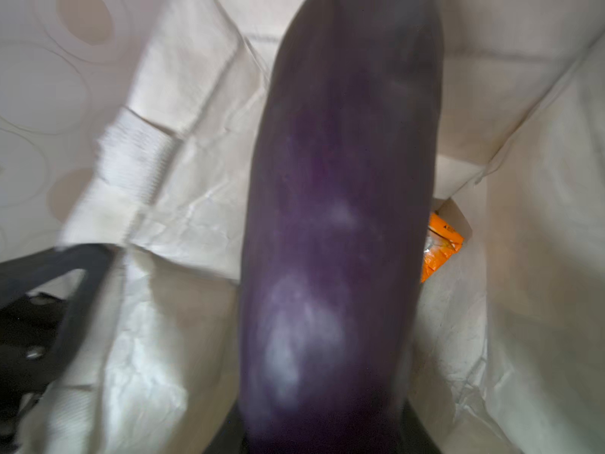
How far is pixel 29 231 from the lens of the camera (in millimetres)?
419

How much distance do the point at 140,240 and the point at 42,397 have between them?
0.343 ft

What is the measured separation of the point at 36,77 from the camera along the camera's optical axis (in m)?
0.350

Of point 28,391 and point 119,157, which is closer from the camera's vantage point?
point 119,157

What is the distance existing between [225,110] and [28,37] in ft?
1.259

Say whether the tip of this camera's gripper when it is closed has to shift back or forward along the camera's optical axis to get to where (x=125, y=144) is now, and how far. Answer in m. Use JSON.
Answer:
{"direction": "forward", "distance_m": 0.030}

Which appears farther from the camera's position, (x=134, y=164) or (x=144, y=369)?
(x=144, y=369)

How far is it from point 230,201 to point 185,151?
42 millimetres

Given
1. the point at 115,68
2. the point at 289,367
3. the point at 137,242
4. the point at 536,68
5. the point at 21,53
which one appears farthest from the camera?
the point at 115,68

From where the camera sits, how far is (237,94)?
13.2 centimetres

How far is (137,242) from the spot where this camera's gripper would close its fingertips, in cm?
12.6

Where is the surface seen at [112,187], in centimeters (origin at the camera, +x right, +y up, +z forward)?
(-9.5, 1.9, 13.5)

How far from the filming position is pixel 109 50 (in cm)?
38.8

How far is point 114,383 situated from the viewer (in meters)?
0.166

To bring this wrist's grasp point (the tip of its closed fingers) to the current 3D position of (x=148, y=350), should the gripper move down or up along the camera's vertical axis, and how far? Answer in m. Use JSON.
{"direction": "down", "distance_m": 0.024}

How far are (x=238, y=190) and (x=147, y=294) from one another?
0.280ft

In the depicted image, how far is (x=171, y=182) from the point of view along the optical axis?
139mm

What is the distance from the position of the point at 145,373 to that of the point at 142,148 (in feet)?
0.434

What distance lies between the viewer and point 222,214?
169mm

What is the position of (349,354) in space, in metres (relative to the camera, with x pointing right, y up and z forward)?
(0.009, -0.023, 0.048)

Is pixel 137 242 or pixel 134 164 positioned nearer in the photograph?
pixel 134 164

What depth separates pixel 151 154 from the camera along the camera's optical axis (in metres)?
0.126

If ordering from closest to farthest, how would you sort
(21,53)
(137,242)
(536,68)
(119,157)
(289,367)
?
(289,367) < (536,68) < (119,157) < (137,242) < (21,53)

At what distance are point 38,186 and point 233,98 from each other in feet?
1.446

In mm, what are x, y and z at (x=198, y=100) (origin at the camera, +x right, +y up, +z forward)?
(-48, 55, 122)

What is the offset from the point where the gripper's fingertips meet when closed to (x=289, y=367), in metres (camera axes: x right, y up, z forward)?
(-0.009, 0.024, -0.044)

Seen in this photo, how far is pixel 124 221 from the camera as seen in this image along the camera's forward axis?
14.4 centimetres
